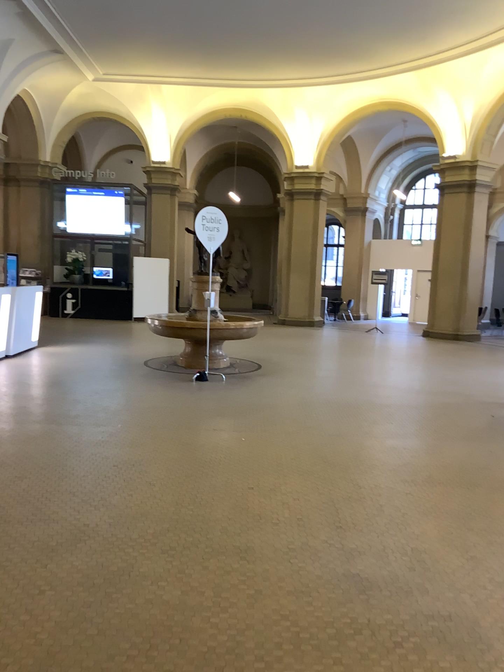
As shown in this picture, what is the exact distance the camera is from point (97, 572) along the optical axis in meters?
2.79

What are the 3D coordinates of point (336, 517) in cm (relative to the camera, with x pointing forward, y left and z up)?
(356, -54, -120)

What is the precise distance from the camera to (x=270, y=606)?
2.58 metres

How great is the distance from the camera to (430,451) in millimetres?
4863

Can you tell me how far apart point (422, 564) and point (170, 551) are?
4.50 feet

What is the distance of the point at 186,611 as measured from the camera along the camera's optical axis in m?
2.51

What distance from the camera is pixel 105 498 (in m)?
3.67

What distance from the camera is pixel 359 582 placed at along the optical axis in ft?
9.23

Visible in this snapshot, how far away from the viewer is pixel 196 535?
10.6 feet

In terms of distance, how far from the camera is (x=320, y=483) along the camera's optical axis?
13.5 feet

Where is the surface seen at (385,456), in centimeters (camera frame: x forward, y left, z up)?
(470, -114, -108)

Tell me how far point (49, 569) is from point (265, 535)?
46.7 inches

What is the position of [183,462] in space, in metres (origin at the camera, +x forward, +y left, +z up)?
(4.42, 0.53, -1.06)

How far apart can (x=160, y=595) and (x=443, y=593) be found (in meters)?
1.39

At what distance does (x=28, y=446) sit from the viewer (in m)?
4.58
